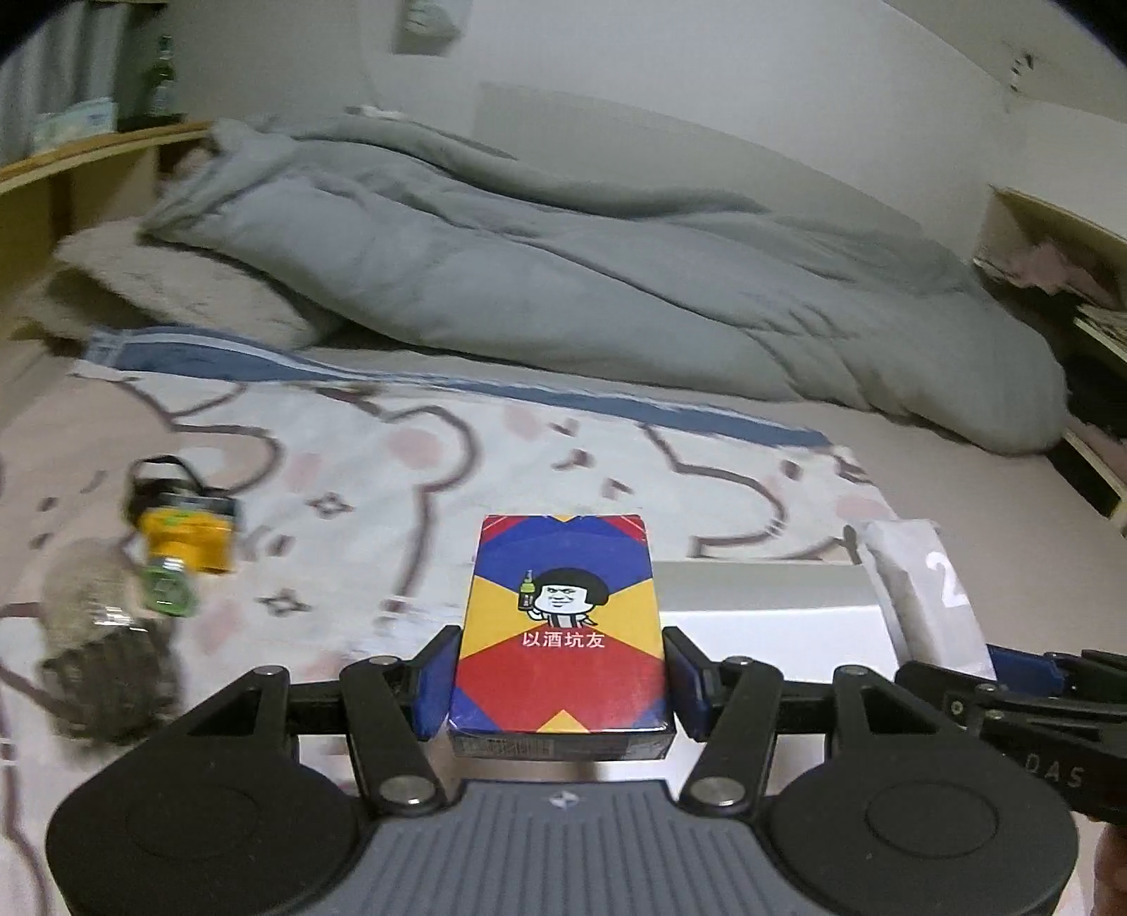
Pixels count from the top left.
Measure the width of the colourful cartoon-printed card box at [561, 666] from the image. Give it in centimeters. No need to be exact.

5 cm.

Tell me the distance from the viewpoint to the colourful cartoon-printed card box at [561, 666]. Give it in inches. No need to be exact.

5 in.

